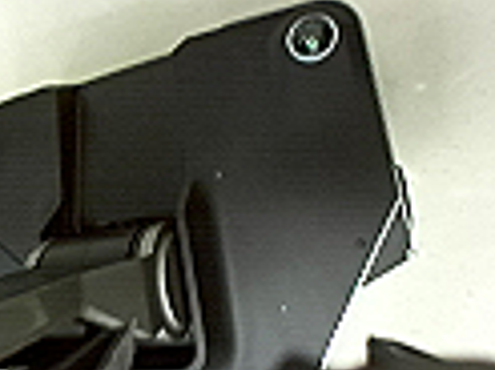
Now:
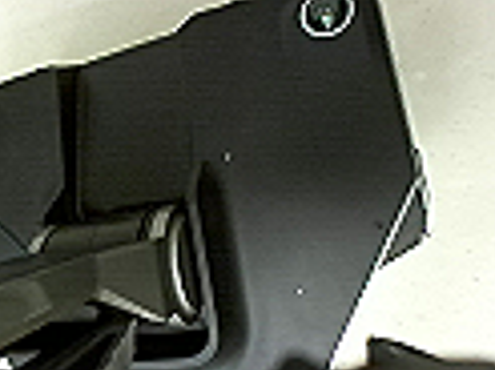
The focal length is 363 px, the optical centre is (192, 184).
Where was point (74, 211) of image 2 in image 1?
[71, 225]
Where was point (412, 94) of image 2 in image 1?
[402, 112]
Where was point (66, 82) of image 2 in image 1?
[65, 102]
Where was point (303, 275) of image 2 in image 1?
[288, 292]
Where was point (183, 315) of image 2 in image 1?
[170, 331]
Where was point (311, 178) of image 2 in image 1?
[297, 198]
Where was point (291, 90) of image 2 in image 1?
[278, 112]
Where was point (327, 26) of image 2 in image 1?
[313, 50]
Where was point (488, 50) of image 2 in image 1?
[480, 66]
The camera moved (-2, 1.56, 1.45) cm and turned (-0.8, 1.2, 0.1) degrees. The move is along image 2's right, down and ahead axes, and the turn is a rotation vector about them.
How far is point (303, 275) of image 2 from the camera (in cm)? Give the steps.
In image 1: (288, 292)
Lens distortion: small
Corrected for the turn = (288, 292) rotated by (0.8, -1.2, -0.1) degrees = (280, 286)
Disparity in x = 280 − 303 = -23 px
Pixels from centre = 280 − 192 = 88 px
Depth = (focal length × move right − pixels from centre × move ahead) / disparity = (363 × (-2) − 88 × 1.45) / (-23) = (-726 − 127.6) / (-23) = -853.6 / (-23) = 37.1 cm
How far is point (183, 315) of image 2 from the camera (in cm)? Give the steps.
In image 1: (170, 331)
Lens distortion: small
Corrected for the turn = (170, 331) rotated by (0.8, -1.2, -0.1) degrees = (163, 325)
Disparity in x = 163 − 183 = -20 px
Pixels from centre = 163 − 192 = -29 px
Depth = (focal length × move right − pixels from centre × move ahead) / disparity = (363 × (-2) − (-29) × 1.45) / (-20) = (-726 − (-42.05)) / (-20) = -683.95 / (-20) = 34.2 cm
